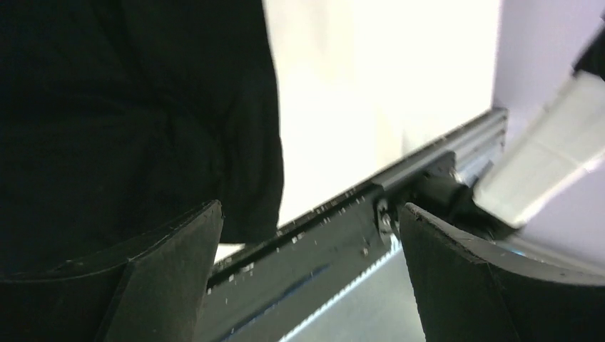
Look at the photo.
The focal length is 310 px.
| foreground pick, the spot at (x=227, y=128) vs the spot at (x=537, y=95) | The spot at (x=227, y=128) |
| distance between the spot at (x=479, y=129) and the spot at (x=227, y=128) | 50.0cm |
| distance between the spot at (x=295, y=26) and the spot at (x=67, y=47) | 17.4cm |
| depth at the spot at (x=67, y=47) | 18.2cm |
